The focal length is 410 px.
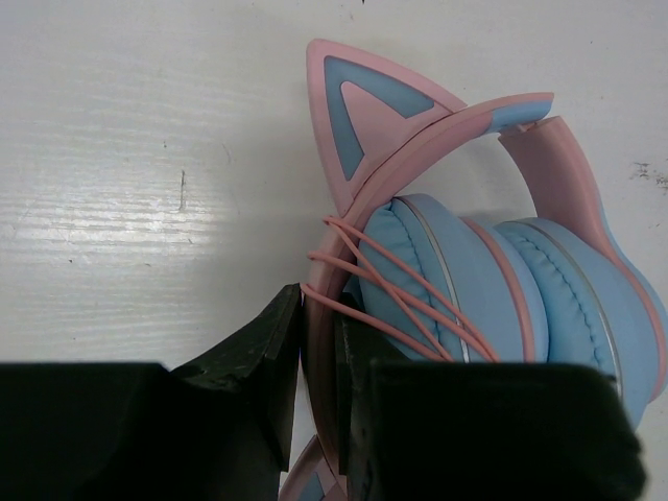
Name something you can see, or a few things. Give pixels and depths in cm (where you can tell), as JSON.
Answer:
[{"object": "thin pink cable", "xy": [409, 295]}, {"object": "headphones", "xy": [501, 282], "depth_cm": 11.8}]

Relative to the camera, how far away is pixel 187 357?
0.590 feet

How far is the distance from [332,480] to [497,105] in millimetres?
130

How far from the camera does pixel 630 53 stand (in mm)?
208

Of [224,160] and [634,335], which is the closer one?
[634,335]

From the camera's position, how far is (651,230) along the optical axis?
22.3cm

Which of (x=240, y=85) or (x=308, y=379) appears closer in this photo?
(x=308, y=379)

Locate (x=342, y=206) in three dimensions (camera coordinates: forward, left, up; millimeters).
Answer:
(126, -3, 15)

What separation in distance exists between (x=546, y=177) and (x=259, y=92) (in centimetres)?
12.0

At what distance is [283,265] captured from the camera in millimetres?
184

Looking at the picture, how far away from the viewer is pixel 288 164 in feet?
0.59

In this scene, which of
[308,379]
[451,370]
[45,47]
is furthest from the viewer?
[45,47]

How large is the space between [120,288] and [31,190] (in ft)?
0.17

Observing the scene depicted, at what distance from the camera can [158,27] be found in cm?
16.3

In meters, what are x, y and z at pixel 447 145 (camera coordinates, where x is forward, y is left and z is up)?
(0.129, -0.036, 0.034)

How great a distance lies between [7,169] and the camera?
15.8 cm

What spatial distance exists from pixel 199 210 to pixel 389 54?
109 millimetres

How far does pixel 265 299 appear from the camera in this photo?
7.25 inches
